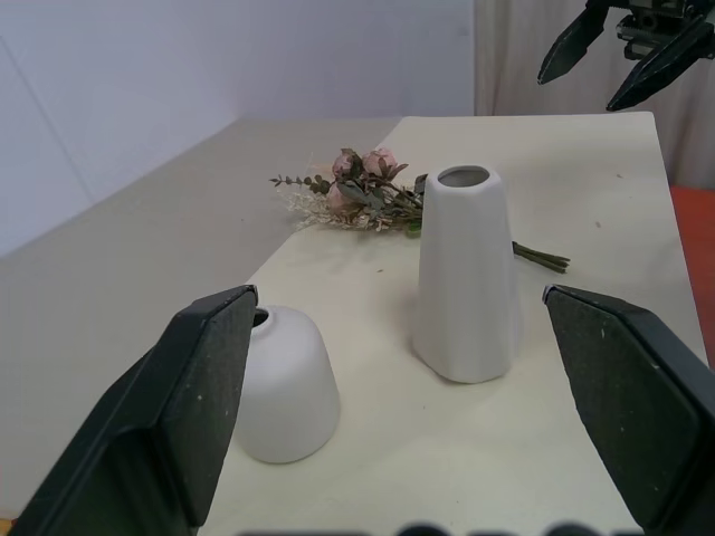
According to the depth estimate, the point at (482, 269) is 10.1 inches from the camera.
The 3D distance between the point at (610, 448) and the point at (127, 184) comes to 31.0 inches.
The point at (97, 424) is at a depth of 2.3 inches.
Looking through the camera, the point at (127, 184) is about 28.3 inches away.
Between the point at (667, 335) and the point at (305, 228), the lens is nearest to the point at (667, 335).
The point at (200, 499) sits 2.7 inches from the camera.
